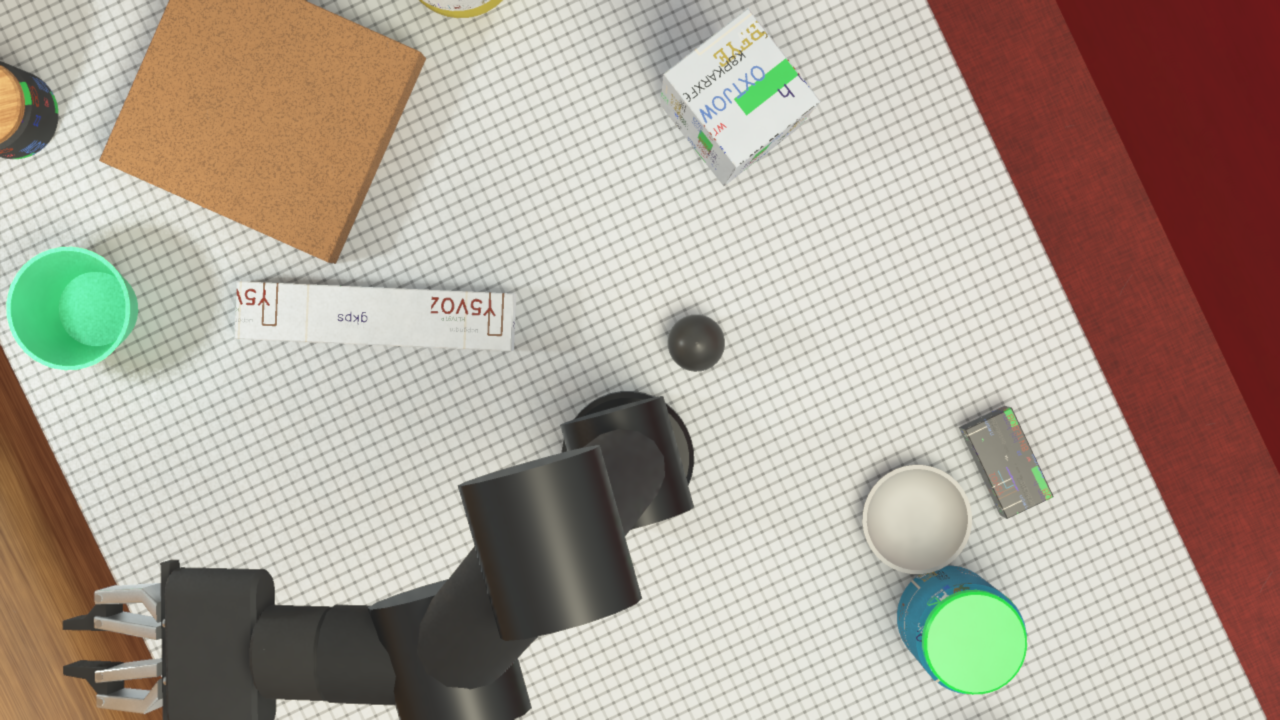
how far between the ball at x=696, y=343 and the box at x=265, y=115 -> About 1 foot apart.
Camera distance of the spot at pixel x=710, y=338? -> Maybe 5 feet.
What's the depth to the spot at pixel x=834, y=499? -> Close to 5 feet.
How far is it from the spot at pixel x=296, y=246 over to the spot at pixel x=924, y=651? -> They're about 2 feet apart.
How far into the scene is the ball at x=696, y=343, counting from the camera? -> I'd estimate 5 feet.
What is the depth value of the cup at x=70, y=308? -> 5 feet from the camera.
